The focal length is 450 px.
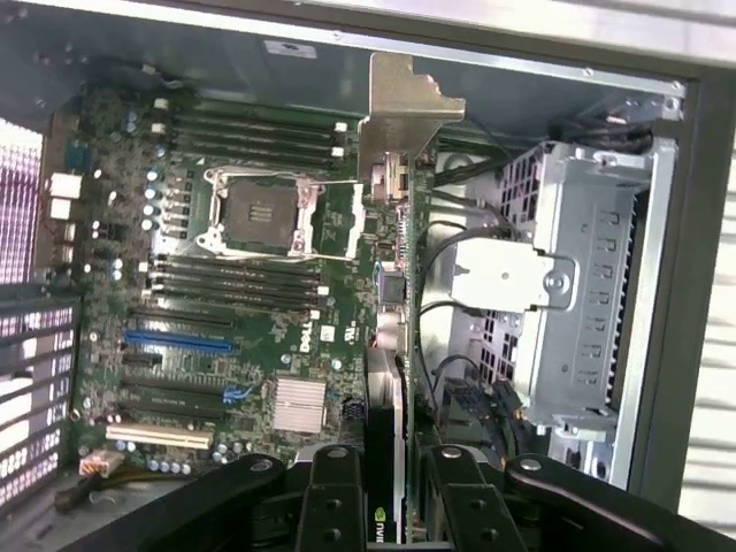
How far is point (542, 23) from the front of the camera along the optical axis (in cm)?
40.6

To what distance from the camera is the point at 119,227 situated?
38.0 cm

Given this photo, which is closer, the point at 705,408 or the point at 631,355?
the point at 631,355

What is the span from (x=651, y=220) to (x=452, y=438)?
19.2cm

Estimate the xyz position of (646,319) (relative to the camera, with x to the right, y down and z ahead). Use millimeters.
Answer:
(156, 21, 250)

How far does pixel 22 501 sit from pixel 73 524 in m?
0.05

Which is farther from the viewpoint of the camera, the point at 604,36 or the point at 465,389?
the point at 604,36

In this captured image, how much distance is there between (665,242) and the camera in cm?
24.9

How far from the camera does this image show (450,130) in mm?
386

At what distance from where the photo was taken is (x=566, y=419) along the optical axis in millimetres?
285

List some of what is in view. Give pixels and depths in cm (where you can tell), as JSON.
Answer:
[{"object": "green motherboard", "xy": [266, 299], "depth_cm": 38.7}, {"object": "metal drive cage", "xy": [587, 289], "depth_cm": 31.6}, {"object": "gpu", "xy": [388, 289]}]

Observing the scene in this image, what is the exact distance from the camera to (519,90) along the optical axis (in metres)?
0.28

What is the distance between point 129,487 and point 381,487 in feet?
1.10

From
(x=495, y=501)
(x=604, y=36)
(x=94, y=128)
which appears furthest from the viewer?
(x=604, y=36)

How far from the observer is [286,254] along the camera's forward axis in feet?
1.27

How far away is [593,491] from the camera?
0.09 metres

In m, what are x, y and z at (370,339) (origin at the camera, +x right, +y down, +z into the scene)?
(0.003, 0.051, 0.391)

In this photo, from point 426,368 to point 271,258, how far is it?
0.17 meters
